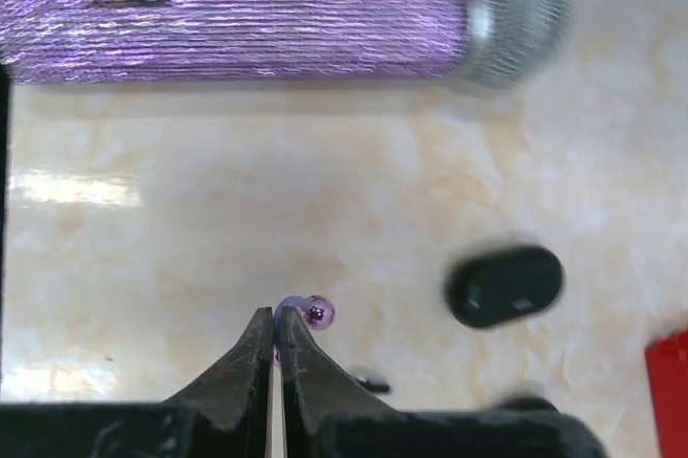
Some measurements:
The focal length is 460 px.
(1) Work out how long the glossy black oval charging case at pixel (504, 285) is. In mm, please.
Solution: Roughly 64 millimeters.
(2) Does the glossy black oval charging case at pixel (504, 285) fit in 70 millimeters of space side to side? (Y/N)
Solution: Y.
